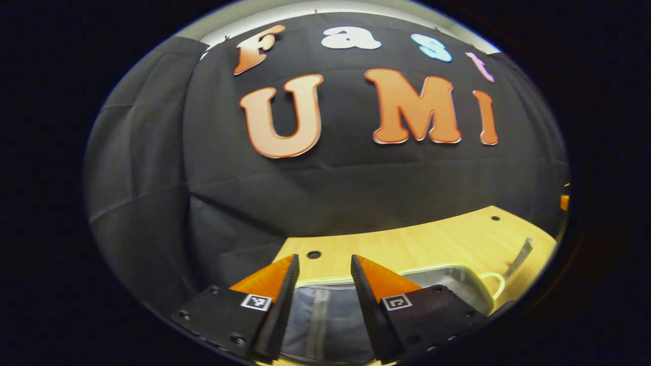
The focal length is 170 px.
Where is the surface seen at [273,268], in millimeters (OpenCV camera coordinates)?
(-41, 75, 111)

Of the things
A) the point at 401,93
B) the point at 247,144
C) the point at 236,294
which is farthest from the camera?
the point at 247,144

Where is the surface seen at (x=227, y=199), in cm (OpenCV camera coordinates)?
(-22.0, 3.4, 31.7)

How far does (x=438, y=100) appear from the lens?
0.678 ft

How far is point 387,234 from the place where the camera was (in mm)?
306

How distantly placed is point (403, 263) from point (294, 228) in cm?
23.1

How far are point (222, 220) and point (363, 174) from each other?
0.339 meters

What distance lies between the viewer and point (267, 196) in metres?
0.310

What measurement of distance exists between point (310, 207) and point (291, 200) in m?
0.041

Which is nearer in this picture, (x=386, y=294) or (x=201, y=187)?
(x=386, y=294)

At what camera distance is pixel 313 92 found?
230mm

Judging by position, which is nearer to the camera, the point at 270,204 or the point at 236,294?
the point at 236,294

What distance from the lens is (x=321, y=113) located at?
0.246 metres

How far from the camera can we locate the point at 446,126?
0.733ft

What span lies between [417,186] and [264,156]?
0.294 meters

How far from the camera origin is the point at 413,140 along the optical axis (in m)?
0.245

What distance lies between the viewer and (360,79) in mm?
217

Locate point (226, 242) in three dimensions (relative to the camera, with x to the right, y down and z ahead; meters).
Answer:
(-0.244, 0.159, 0.327)

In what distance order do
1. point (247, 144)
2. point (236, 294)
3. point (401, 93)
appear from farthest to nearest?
point (247, 144) → point (401, 93) → point (236, 294)

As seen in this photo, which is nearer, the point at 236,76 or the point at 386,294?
the point at 386,294

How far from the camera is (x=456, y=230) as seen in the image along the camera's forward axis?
0.247 metres

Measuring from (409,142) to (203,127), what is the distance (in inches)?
16.82

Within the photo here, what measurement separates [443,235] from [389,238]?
0.117 metres
